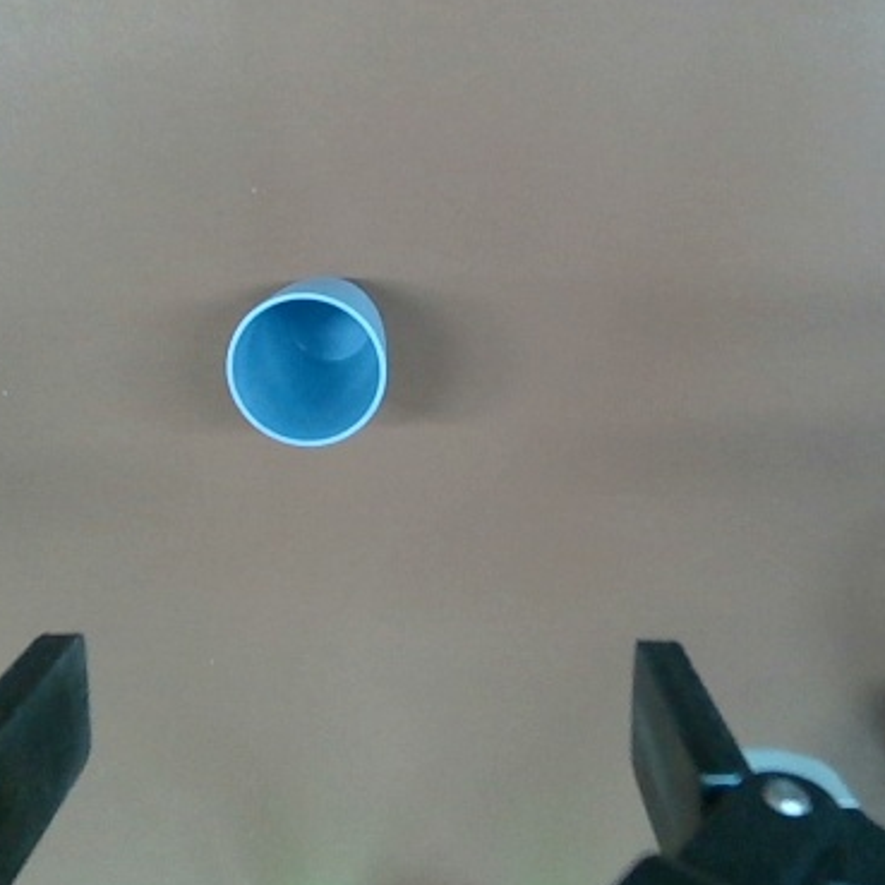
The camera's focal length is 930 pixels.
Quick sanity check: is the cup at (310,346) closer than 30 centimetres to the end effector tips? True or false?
false
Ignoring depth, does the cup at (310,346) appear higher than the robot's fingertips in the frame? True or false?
true
